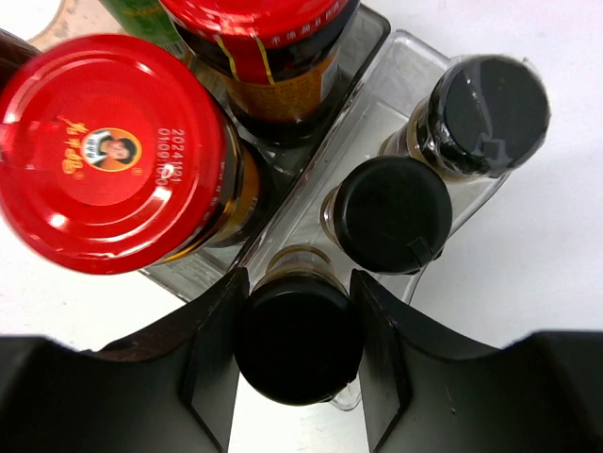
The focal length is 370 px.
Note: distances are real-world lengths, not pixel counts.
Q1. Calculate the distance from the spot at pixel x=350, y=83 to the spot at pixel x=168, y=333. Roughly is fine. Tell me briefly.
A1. roughly 0.14 meters

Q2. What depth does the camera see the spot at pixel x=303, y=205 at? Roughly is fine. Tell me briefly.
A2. The depth is 0.23 meters.

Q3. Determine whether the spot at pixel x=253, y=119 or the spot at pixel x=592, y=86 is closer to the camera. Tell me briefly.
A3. I'd say the spot at pixel x=253, y=119.

